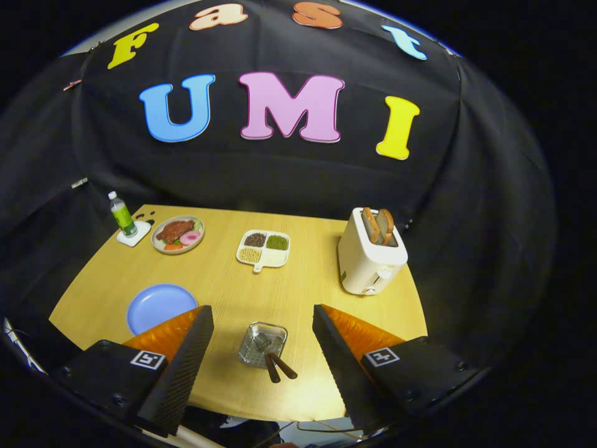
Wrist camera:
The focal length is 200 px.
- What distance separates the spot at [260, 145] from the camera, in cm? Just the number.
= 68.5
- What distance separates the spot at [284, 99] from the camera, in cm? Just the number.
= 56.9
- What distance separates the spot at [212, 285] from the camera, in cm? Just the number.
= 49.4
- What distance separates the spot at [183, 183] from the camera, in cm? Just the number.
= 77.7
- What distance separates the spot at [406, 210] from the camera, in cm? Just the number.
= 83.6
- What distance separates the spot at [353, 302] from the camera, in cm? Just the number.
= 49.3
